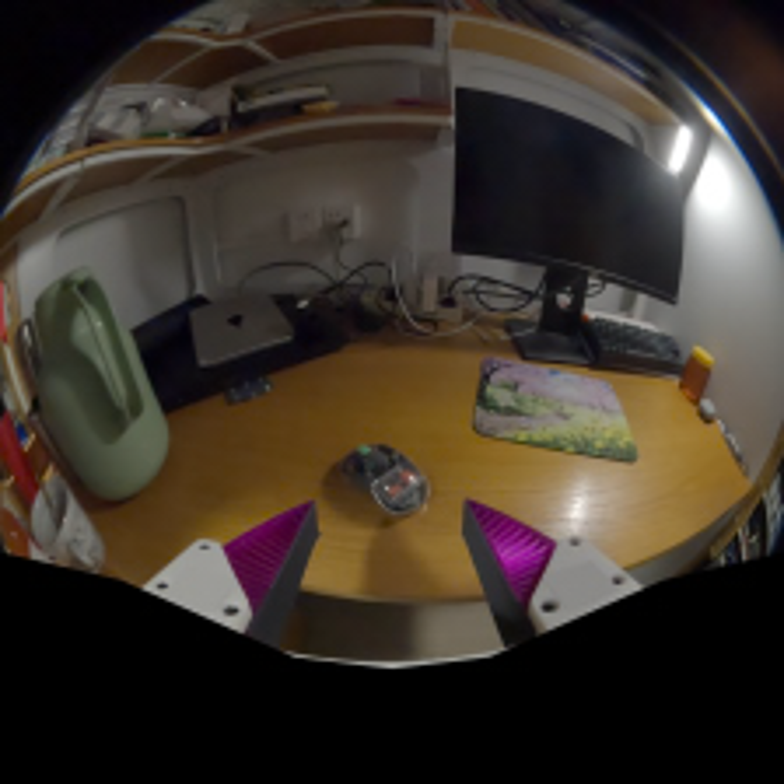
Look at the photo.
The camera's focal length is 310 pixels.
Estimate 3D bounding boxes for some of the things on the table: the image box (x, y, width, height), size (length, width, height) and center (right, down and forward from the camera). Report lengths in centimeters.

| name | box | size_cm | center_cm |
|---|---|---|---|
| transparent computer mouse | [343, 444, 87, 70] | [8.6, 5.3, 2.7] | [-0.6, 9.0, 30.5] |

